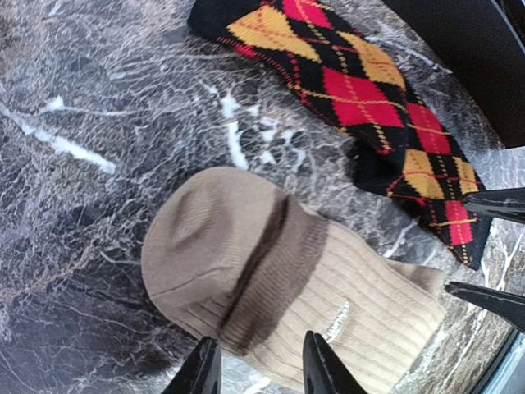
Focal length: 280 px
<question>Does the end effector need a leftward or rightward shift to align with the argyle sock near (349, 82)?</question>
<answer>right</answer>
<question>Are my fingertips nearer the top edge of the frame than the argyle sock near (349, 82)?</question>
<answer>no</answer>
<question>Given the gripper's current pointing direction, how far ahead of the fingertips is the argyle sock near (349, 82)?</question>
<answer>0.090 m</answer>
